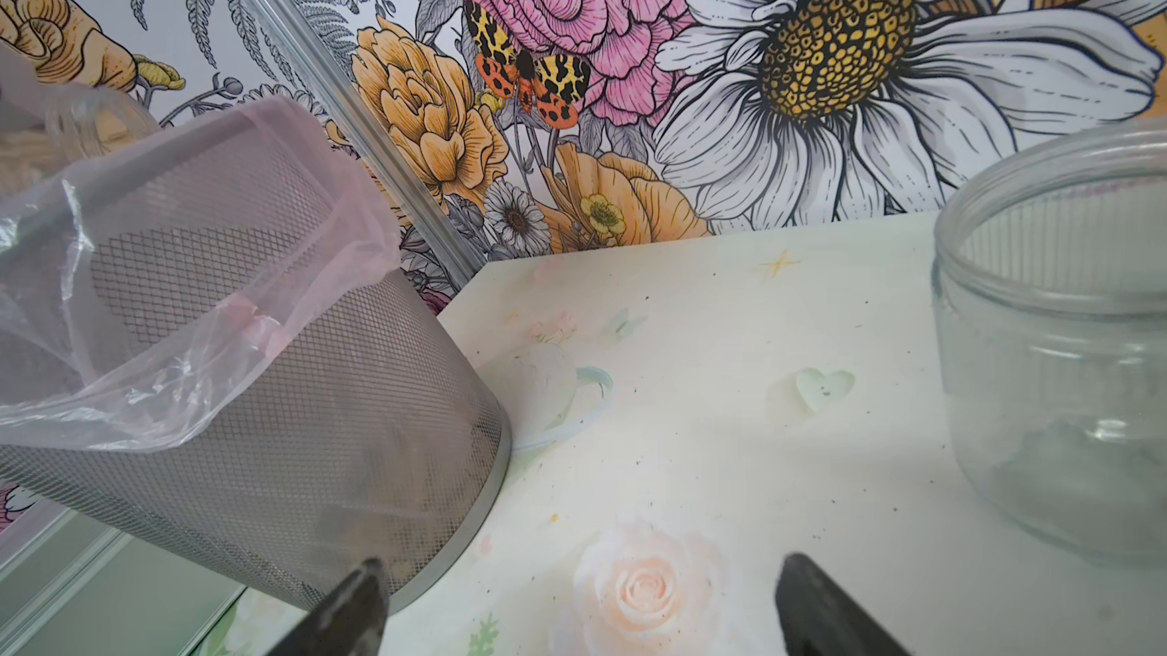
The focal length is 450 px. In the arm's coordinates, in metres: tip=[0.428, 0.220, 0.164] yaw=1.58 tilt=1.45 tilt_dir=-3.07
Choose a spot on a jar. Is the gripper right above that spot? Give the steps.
Jar: at (1109, 238)
Spot straight below the gripper: below the picture
Gap right in the picture ≈ 0.162 m
Gap up in the picture ≈ 0.082 m
Picture right, in the arm's axes = (cos(yaw), sin(yaw)) = (cos(1.58), sin(1.58)) = (-0.009, 1.000)
Picture up, in the arm's axes = (-sin(yaw), cos(yaw)) = (-1.000, -0.009)
Move = gap right × picture right + gap up × picture up = 0.162 × (-0.009, 1.000) + 0.082 × (-1.000, -0.009) = (-0.083, 0.161) m
Target = tip + move = (0.428, 0.220) + (-0.083, 0.161) = (0.345, 0.381) m
Length of the move = √((-0.083)² + 0.161²) = 0.181 m
Lined up (within 0.02 m)? 0.181 ≥ 0.02, so no
